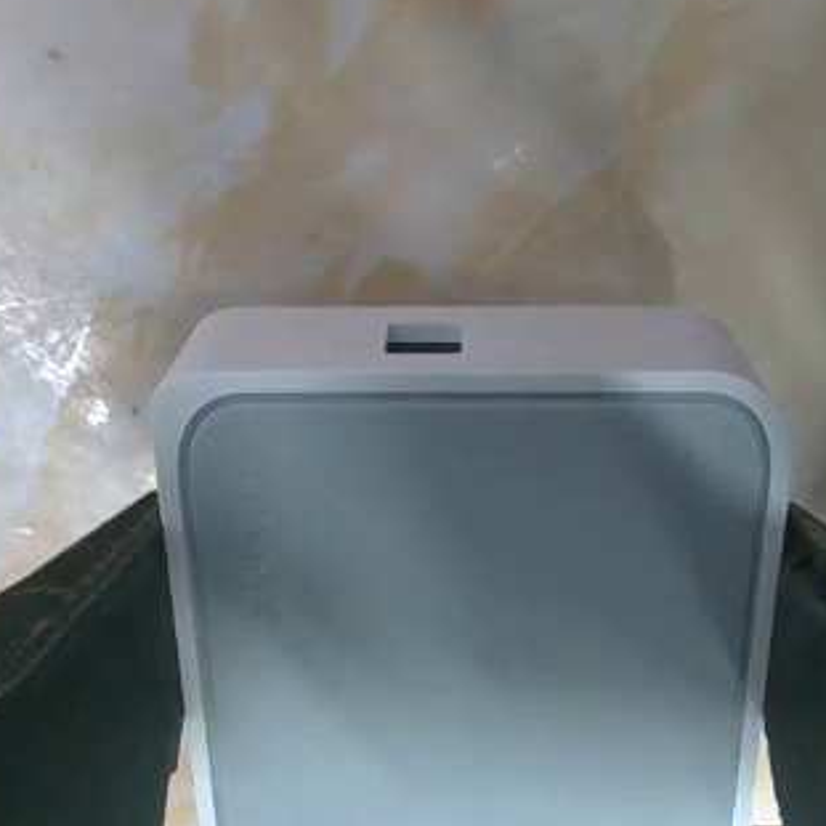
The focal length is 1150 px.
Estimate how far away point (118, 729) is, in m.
0.112
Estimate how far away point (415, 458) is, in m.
0.122
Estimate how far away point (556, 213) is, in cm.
15.3
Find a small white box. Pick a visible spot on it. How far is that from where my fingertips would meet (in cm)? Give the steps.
Where the fingertips would meet: pixel (470, 532), depth: about 14.9 cm
Small white box: pixel (479, 482), depth: about 12.4 cm
Ahead = object depth - fingertip depth = 12.4 - 14.9 = -2.5 cm
Right of the fingertips: about 0.1 cm
Down from the fingertips: about -0.9 cm
Total distance = sqrt(ahead^2 + right^2 + down^2) = sqrt((-2.5)^2 + 0.1^2 + (-0.9)^2) = 2.7 cm
